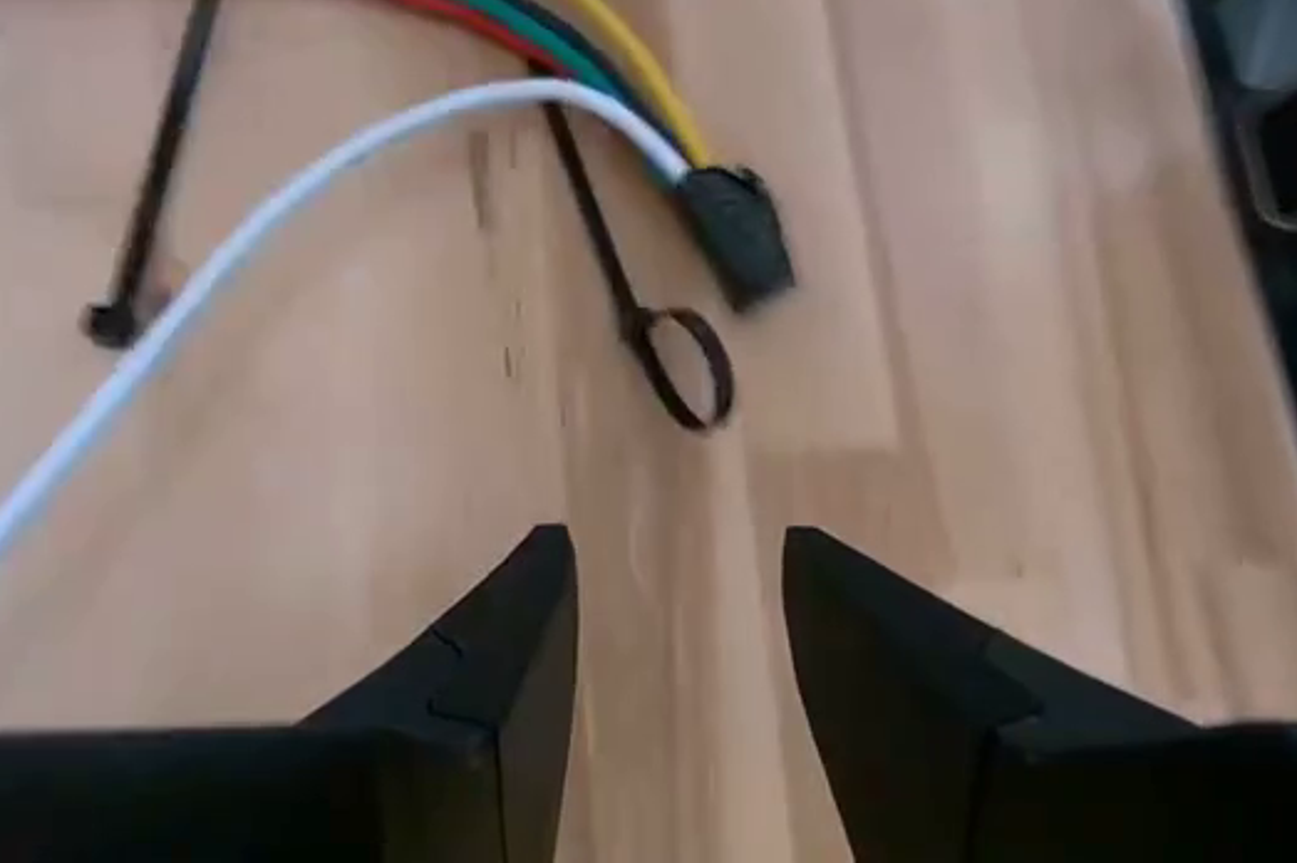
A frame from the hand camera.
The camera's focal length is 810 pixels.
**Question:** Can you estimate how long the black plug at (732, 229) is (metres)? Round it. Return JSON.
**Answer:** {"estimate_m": 0.03}

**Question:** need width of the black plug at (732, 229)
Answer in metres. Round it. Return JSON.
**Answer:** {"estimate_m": 0.02}

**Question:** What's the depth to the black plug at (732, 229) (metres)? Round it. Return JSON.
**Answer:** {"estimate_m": 0.19}

